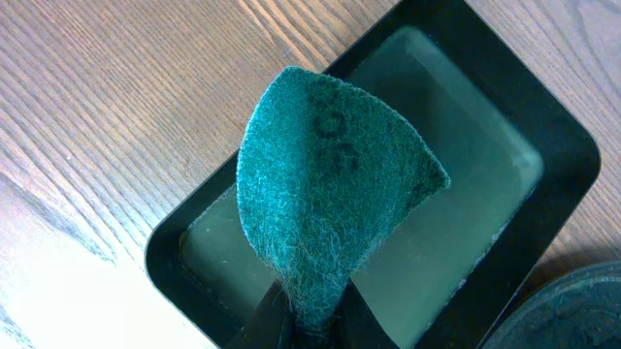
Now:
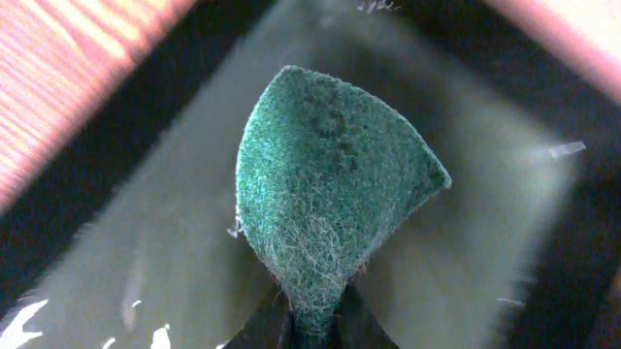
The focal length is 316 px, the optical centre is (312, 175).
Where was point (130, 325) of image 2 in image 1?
hidden
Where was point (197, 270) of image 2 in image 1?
hidden
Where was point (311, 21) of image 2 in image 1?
[404, 49]
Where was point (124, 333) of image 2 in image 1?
hidden
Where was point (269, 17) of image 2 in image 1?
[380, 42]
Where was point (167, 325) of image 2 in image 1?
hidden
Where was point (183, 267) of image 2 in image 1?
hidden
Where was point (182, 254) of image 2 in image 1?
hidden
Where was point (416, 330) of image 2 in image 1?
[439, 240]
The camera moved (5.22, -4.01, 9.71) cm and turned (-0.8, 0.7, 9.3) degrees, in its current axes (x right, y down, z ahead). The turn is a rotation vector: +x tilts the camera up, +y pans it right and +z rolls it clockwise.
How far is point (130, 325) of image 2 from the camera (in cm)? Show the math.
Same point in image 1: hidden, so can't triangulate
Depth ≈ 12.1 cm
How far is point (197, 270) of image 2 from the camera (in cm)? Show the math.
Same point in image 1: hidden, so can't triangulate
Depth ≈ 12.8 cm
